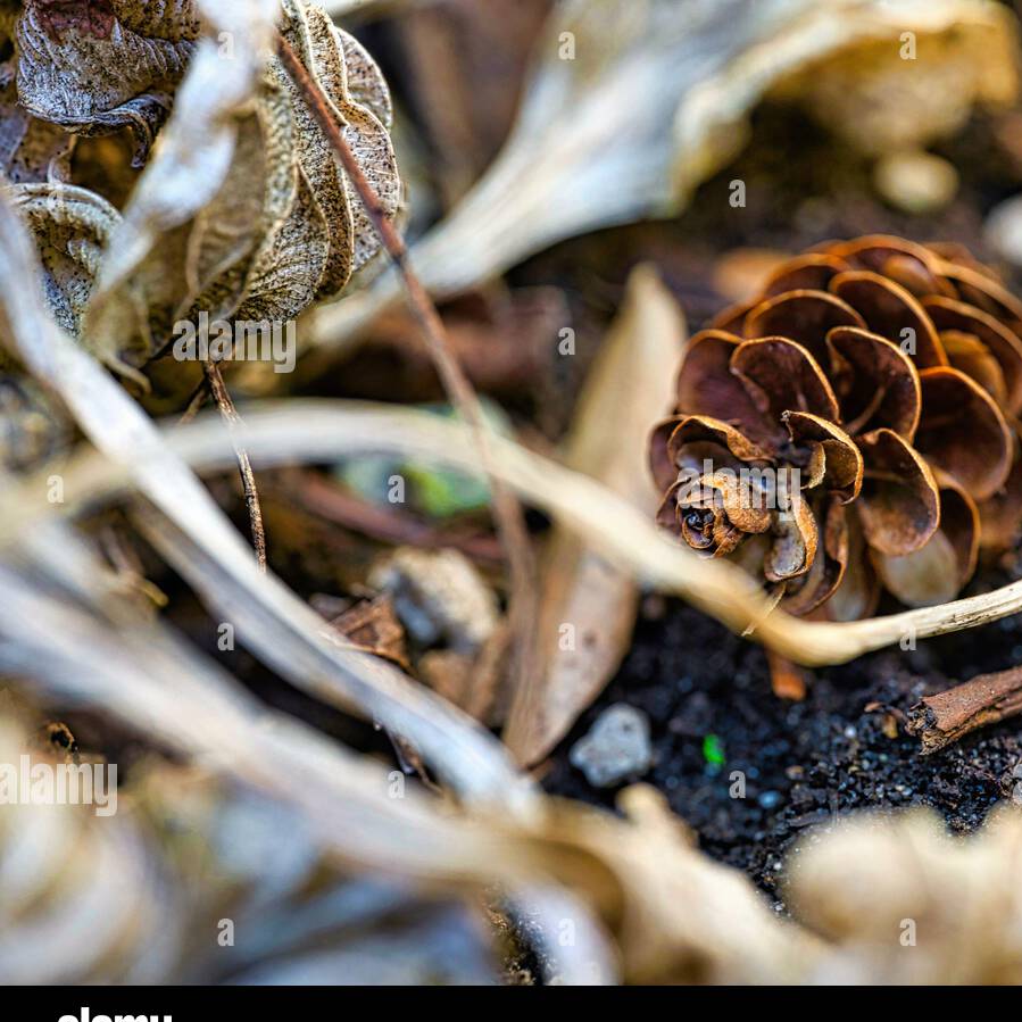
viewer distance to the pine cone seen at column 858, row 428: 13 centimetres.
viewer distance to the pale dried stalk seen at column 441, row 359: 13 centimetres.
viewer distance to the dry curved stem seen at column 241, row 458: 12 centimetres.
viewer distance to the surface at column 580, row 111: 16 centimetres.
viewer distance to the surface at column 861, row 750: 13 centimetres.
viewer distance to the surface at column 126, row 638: 10 centimetres.
